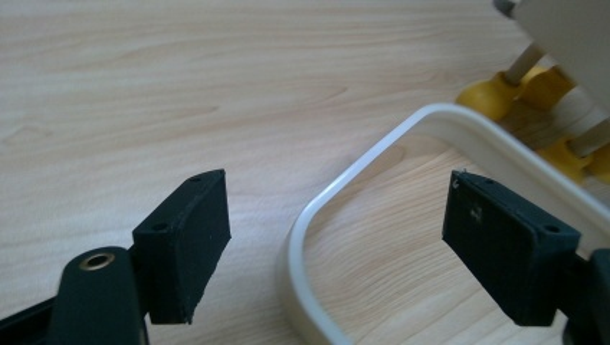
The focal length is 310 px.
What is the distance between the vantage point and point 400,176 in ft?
0.679

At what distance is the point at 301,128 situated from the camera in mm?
210

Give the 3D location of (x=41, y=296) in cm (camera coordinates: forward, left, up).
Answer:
(13.2, 11.3, -5.3)

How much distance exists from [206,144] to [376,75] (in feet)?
0.490

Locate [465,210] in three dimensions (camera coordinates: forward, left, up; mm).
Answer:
(88, -45, -11)

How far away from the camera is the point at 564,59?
17.8 cm

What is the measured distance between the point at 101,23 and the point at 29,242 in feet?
0.530

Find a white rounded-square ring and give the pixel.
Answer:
[310, 216]

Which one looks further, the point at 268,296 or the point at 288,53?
the point at 288,53

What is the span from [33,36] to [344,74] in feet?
0.700

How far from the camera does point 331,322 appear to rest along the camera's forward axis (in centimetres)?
14.4

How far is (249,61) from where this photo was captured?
23.4 cm

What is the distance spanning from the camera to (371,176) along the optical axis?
0.202 metres

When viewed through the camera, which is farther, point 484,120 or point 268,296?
point 484,120

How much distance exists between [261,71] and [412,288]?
17.6cm

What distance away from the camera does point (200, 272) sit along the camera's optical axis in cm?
7.9

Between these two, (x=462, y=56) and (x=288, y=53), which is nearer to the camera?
(x=288, y=53)

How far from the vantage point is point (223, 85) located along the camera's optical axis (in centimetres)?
21.5
